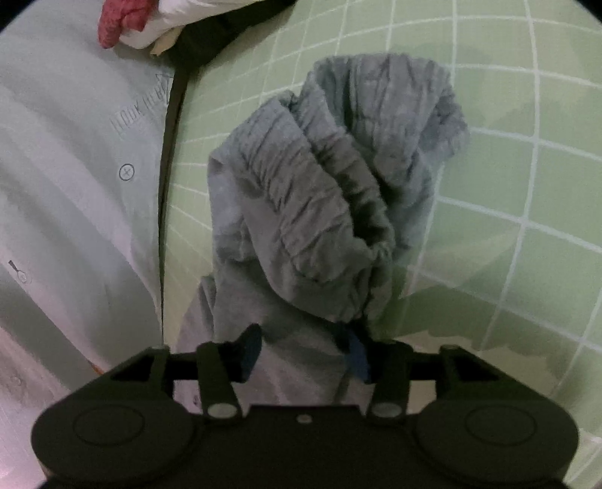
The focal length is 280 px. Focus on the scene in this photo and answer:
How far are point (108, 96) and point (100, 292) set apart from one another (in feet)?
1.139

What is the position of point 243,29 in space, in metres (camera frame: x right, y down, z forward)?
(-0.075, -0.269, 0.238)

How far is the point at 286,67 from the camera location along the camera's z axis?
184 mm

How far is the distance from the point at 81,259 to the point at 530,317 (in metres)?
0.566

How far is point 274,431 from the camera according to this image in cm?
4.9

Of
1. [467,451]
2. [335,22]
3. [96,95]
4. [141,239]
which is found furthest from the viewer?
[141,239]

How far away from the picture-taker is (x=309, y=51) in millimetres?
164

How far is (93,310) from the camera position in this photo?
1.338ft

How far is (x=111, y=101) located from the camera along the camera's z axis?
32.0cm

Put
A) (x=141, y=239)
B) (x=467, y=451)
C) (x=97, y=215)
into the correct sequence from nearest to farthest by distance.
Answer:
(x=467, y=451)
(x=97, y=215)
(x=141, y=239)

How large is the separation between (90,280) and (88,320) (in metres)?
0.081

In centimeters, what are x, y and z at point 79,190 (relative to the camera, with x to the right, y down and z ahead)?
(-37.9, -11.6, 34.0)

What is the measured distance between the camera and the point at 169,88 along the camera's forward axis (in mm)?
382

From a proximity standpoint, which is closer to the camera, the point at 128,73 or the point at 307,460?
the point at 307,460

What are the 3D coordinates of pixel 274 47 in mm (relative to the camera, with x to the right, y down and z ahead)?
(-29, -188, 195)

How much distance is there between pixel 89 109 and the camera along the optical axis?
298 mm

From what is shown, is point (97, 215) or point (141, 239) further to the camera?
point (141, 239)

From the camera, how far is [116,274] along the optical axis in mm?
433

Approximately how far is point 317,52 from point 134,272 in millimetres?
485

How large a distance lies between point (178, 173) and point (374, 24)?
0.357 meters

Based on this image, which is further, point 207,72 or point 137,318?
point 137,318

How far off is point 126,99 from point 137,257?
0.290 metres

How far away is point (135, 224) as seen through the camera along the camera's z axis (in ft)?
1.438
